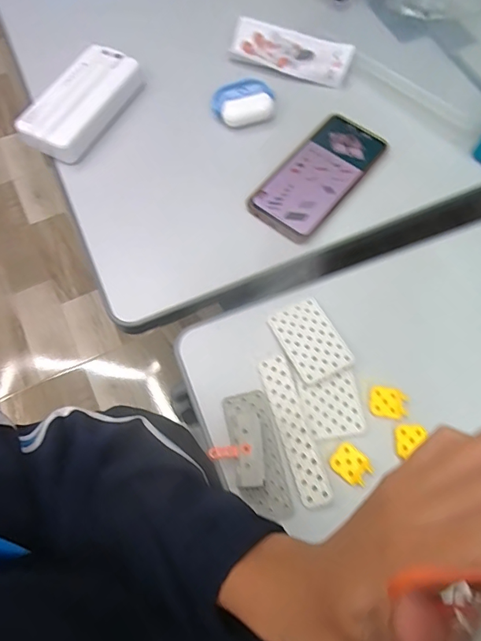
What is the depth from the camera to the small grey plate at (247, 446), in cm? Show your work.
Edges: (247, 411), (251, 488)
True size across the line of sight ≈ 5.9 cm
Apparent size = √((251 - 247)² + (488 - 411)²) = 77 px
Focal length ≈ 430 px
Distance from the camera = focal length × true size / apparent size = 430 × 5.9 / 77 = 32.9 cm
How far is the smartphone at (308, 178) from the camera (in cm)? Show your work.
Edges: (359, 125), (270, 226)
True size across the line of sight ≈ 14.1 cm
Apparent size = √((359 - 270)² + (226 - 125)²) = 135 px
Distance from the camera = focal length × true size / apparent size = 430 × 14.1 / 135 = 44.9 cm
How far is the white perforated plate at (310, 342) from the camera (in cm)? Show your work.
Edges: (288, 306), (332, 376)
True size across the line of sight ≈ 7.4 cm
Apparent size = √((332 - 288)² + (376 - 306)²) = 83 px
Distance from the camera = focal length × true size / apparent size = 430 × 7.4 / 83 = 38.3 cm
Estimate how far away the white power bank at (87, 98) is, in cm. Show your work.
Edges: (36, 149), (130, 57)
True size across the line of sight ≈ 14.4 cm
Apparent size = √((130 - 36)² + (149 - 57)²) = 132 px
Distance from the camera = focal length × true size / apparent size = 430 × 14.4 / 132 = 46.9 cm
